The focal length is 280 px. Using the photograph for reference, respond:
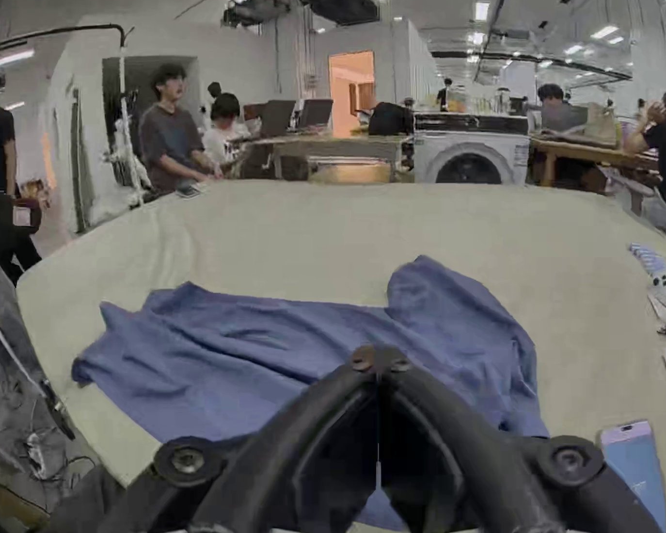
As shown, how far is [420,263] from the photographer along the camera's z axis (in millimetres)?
430

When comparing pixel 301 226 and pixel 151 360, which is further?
pixel 301 226

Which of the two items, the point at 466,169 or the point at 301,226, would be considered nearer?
the point at 301,226

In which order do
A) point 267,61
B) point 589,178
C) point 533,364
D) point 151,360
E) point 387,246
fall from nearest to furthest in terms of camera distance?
point 533,364 < point 151,360 < point 387,246 < point 589,178 < point 267,61

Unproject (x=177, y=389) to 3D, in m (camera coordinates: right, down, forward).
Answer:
(-0.189, 0.150, 0.283)

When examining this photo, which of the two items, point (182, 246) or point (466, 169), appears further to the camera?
point (466, 169)

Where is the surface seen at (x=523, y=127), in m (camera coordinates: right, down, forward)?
(0.887, -0.636, 0.960)

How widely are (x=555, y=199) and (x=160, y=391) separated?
113.8 centimetres

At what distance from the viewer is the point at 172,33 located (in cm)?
311.6

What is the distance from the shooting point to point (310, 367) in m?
0.30

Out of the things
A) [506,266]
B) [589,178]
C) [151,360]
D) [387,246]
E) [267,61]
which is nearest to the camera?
[151,360]

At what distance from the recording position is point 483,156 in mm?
1123

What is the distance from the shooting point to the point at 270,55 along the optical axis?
4990mm

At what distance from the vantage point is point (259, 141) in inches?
53.10

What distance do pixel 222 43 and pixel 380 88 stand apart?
11.916 feet

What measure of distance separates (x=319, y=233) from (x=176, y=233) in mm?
451

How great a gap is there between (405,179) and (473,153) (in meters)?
0.39

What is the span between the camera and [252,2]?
139.85 inches

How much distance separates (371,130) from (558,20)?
8.56m

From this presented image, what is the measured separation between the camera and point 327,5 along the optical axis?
369.4 centimetres

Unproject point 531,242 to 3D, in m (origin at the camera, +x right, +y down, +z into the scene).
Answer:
(0.430, -0.040, 0.495)

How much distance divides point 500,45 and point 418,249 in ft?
27.44

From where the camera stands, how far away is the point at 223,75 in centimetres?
432.3
